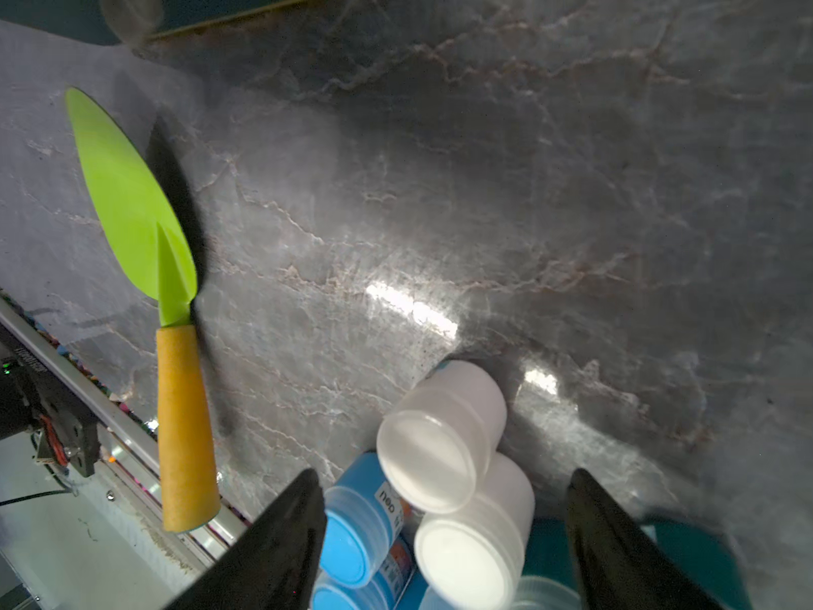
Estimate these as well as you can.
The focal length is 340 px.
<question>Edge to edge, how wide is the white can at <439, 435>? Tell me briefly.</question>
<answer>About 3.1 cm across.</answer>
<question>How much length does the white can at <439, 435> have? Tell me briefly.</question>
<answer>4.5 cm end to end.</answer>
